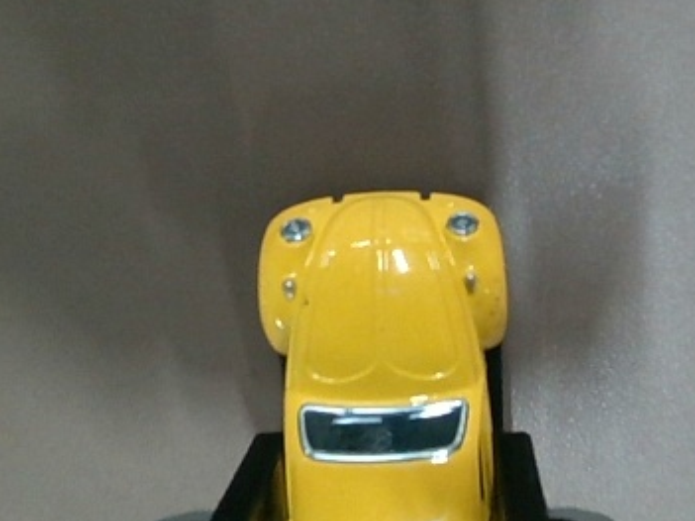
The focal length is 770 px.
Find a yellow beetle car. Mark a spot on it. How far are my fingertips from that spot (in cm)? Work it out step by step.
Where the fingertips would meet: pixel (393, 468), depth ≈ 16.4 cm
Yellow beetle car: pixel (381, 284), depth ≈ 13.3 cm
Ahead = object depth - fingertip depth = 13.3 - 16.4 = -3.1 cm
Right of the fingertips ≈ 0.0 cm
Down from the fingertips ≈ -4.3 cm
Straight-line distance = √(ahead² + right² + down²) = √((-3.1)² + 0.0² + (-4.3)²) = 5.3 cm
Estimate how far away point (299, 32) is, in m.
0.152
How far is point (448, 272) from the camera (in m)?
0.136
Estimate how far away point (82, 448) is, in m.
0.168
